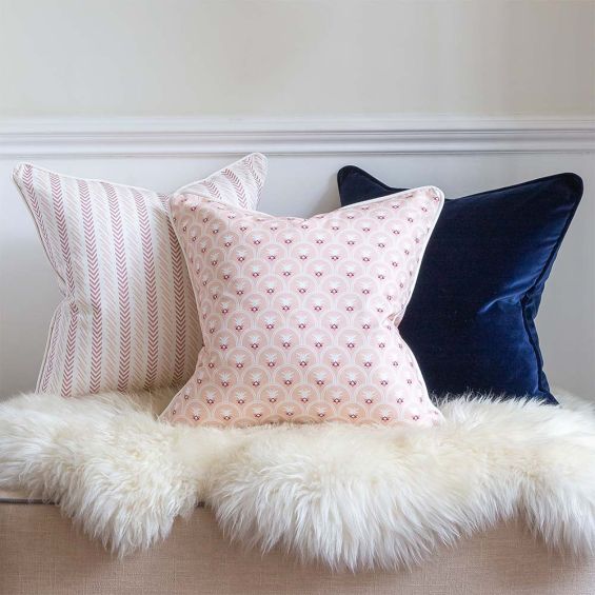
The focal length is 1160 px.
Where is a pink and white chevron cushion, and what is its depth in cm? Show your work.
Position in the image: (305, 312)
Opposite edges: (162, 415), (415, 278)
Size in pixels = sqrt((415 - 162)**2 + (415 - 278)**2) = 288 px
Physical size ~ 48.9 cm
Depth = focal length * physical size / size in pixels = 1160 * 48.9 / 288 = 197.0 cm
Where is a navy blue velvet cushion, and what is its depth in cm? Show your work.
Position in the image: (482, 283)
Opposite edges: (474, 389), (491, 191)
Size in pixels = sqrt((491 - 474)**2 + (389 - 191)**2) = 199 px
Physical size ~ 37.0 cm
Depth = focal length * physical size / size in pixels = 1160 * 37.0 / 199 = 215.7 cm
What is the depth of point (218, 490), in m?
1.724
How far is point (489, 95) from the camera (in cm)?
249.1
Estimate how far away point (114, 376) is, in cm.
212.6
